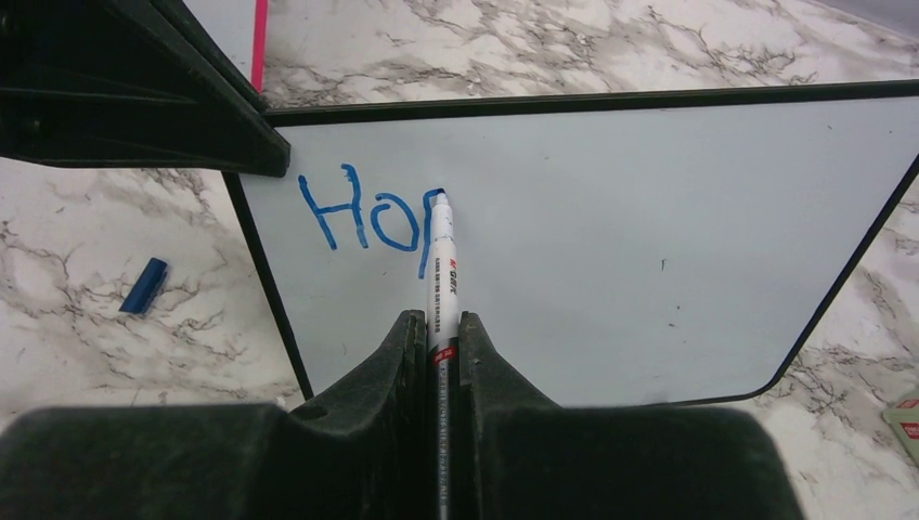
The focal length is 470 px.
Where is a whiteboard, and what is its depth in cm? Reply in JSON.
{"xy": [664, 224], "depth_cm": 21.6}
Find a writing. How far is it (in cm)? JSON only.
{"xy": [384, 197], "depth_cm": 19.2}
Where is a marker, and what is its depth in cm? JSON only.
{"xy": [441, 262], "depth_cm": 16.0}
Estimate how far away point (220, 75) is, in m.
0.152
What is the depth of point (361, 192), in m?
0.189
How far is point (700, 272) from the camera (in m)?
0.238
